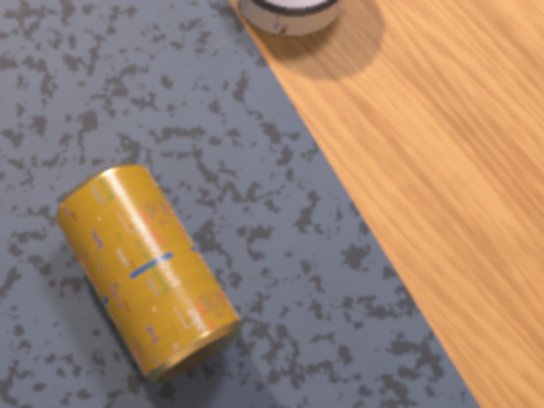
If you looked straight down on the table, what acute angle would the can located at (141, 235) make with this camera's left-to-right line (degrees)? ~58 degrees
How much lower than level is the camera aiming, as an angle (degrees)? ~70 degrees
